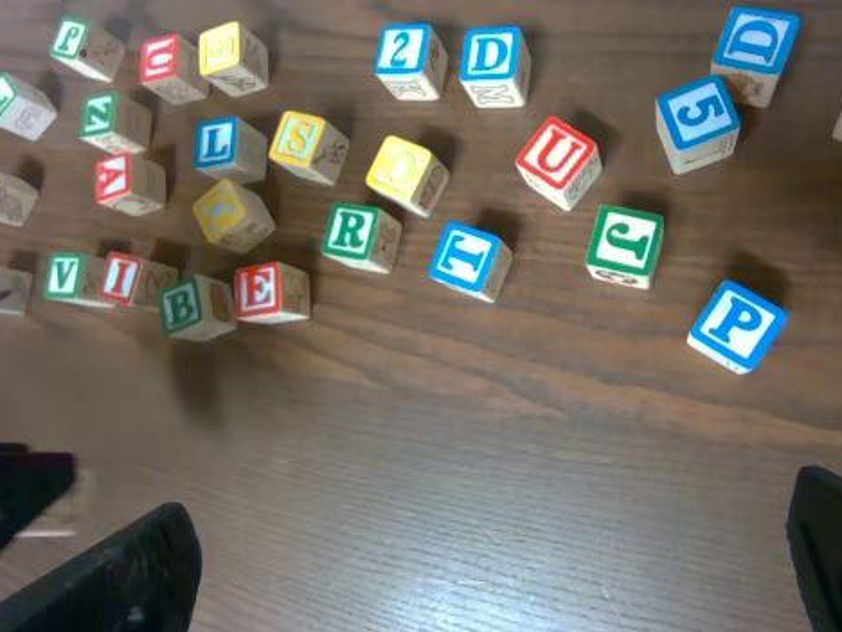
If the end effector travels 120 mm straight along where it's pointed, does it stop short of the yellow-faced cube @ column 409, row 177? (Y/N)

Y

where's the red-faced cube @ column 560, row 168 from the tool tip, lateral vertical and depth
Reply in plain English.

41 mm to the right, 21 mm up and 219 mm forward in the gripper frame.

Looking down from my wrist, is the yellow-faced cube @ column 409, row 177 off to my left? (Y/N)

Y

